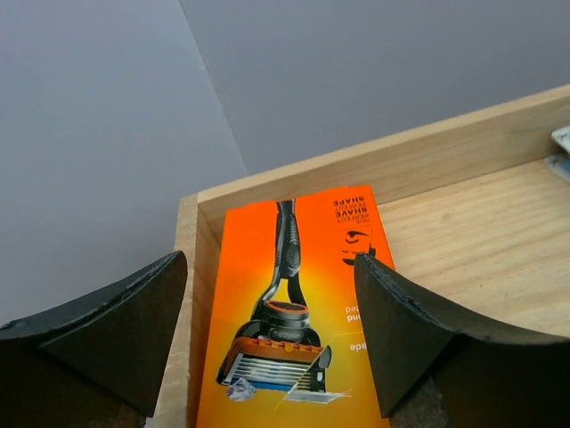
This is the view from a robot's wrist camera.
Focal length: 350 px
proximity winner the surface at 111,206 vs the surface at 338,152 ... The surface at 338,152.
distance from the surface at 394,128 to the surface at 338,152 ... 296 millimeters.
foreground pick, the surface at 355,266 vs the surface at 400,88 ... The surface at 355,266.
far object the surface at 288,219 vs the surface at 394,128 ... The surface at 394,128.
